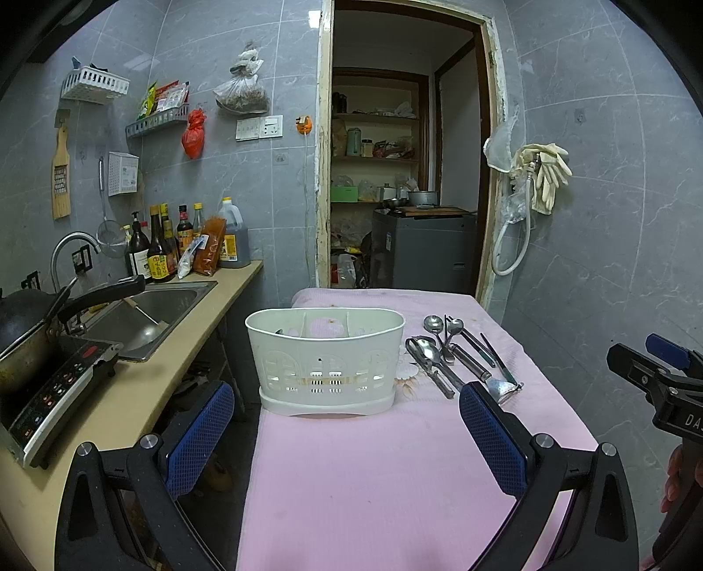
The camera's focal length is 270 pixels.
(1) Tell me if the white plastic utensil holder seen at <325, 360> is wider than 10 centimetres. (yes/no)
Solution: Yes.
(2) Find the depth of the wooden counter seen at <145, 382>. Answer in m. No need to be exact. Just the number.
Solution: 0.34
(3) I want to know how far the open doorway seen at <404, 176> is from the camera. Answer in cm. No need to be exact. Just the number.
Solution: 207
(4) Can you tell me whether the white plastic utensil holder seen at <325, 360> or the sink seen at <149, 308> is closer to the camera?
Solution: white plastic utensil holder
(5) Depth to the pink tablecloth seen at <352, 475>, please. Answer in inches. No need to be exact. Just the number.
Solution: 10
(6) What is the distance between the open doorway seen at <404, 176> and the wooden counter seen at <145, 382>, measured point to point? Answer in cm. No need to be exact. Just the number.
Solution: 227
